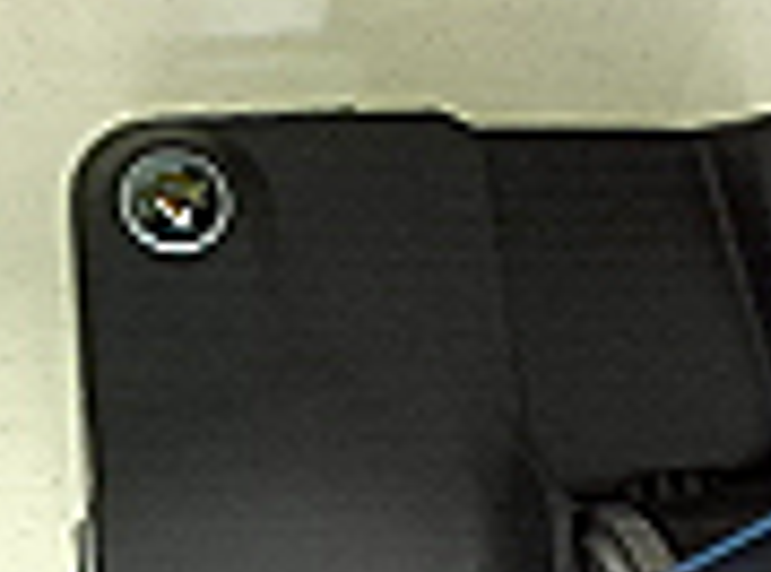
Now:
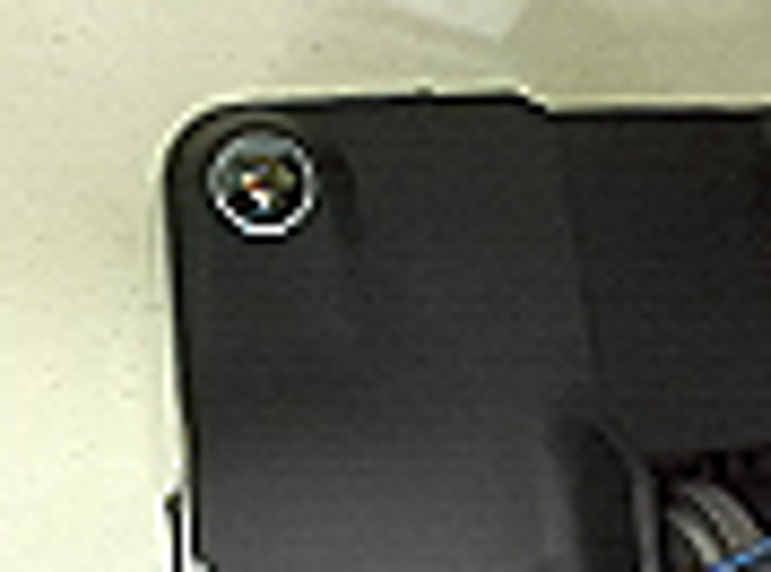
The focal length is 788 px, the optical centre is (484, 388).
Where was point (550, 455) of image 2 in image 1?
[470, 478]
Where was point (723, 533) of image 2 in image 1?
[636, 559]
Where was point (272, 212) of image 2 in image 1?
[186, 229]
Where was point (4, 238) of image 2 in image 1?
out of view
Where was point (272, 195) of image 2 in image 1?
[186, 212]
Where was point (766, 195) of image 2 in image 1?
[697, 215]
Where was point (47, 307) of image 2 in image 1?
out of view
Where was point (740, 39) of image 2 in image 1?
[684, 57]
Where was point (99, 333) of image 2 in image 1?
[24, 348]
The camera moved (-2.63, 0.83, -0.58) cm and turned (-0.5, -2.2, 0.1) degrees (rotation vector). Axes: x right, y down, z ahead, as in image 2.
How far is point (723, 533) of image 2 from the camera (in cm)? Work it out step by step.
Same point in image 1: (636, 559)
Lens distortion: small
With the camera's turn undone = (636, 559) rotated by (0.5, 2.2, -0.1) degrees = (668, 553)
Shift in x = 668 - 723 = -55 px
Pixels from centre = 668 - 484 = 184 px
Depth = (focal length · move right - pixels from centre · move ahead) / shift = (788 · (-2.63) - 184 · (-0.58)) / (-55) = (-2072.44 - (-106.72)) / (-55) = -1965.72 / (-55) = 35.7 cm
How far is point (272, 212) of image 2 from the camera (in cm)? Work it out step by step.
Same point in image 1: (186, 229)
Lens distortion: small
With the camera's turn undone = (186, 229) rotated by (0.5, 2.2, -0.1) degrees = (219, 225)
Shift in x = 219 - 272 = -53 px
Pixels from centre = 219 - 484 = -265 px
Depth = (focal length · move right - pixels from centre · move ahead) / shift = (788 · (-2.63) - (-265) · (-0.58)) / (-53) = (-2072.44 - 153.7) / (-53) = -2226.14 / (-53) = 42.0 cm
